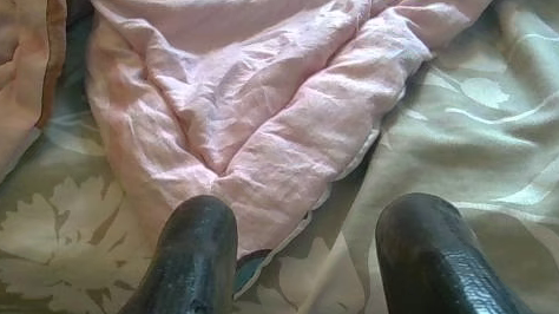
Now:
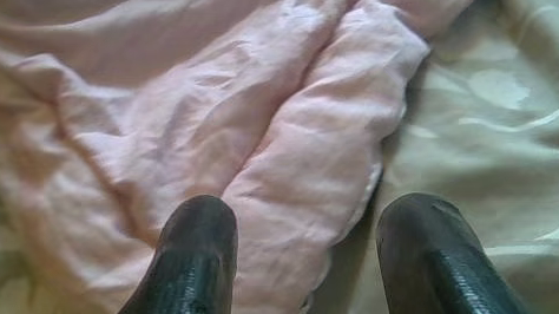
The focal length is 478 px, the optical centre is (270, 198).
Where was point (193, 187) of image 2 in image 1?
[235, 123]
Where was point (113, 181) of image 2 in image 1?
[179, 109]
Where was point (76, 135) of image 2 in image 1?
[156, 76]
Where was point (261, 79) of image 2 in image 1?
[295, 55]
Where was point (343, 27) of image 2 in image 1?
[365, 28]
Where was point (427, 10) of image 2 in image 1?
[433, 24]
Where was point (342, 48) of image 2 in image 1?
[361, 43]
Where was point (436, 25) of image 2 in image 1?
[440, 37]
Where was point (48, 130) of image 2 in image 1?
[137, 71]
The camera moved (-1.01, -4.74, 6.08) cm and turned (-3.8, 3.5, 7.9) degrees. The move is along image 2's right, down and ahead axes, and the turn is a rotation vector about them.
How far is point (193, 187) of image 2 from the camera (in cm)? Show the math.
In image 1: (235, 123)
Lens distortion: small
Without the rotation = (235, 123) rotated by (3.8, -3.5, -7.9) degrees = (193, 97)
Parallax in y = 97 - 187 = -90 px
Pixels from centre = 97 - 198 = -101 px
Depth = (focal length × move down - pixels from centre × move ahead) / parallax = (478 × (-4.74) - (-101) × 6.08) / (-90) = (-2265.72 - (-614.08)) / (-90) = -1651.64 / (-90) = 18.4 cm
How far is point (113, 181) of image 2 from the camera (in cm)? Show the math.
In image 1: (179, 109)
Lens distortion: small
Without the rotation = (179, 109) rotated by (3.8, -3.5, -7.9) degrees = (133, 90)
Parallax in y = 90 - 181 = -91 px
Pixels from centre = 90 - 198 = -108 px
Depth = (focal length × move down - pixels from centre × move ahead) / parallax = (478 × (-4.74) - (-108) × 6.08) / (-91) = (-2265.72 - (-656.64)) / (-91) = -1609.08 / (-91) = 17.7 cm
